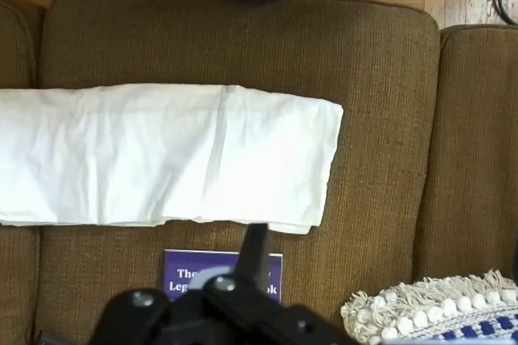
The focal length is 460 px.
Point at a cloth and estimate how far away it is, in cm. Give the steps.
Location: (128, 154)
Edges: (156, 224), (160, 84)
Span in pixels = sqrt((160 - 156)^2 + (224 - 84)^2) = 140 px
Real span ≈ 18.2 cm
Depth = focal length * real span / span in pixels = 460 * 18.2 / 140 = 59.8 cm
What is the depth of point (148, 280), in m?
0.612
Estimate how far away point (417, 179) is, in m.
0.632
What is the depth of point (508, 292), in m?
0.553
